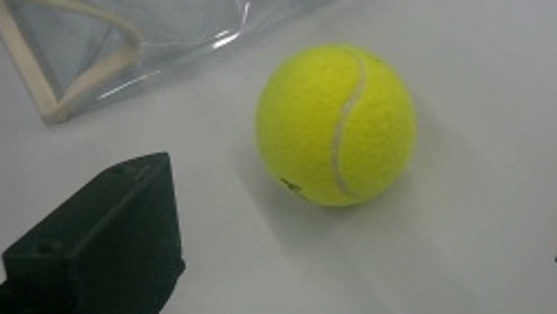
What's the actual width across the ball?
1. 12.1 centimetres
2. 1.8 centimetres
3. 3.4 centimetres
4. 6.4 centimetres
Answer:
4
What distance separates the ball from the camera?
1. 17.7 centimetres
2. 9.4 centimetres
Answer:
1
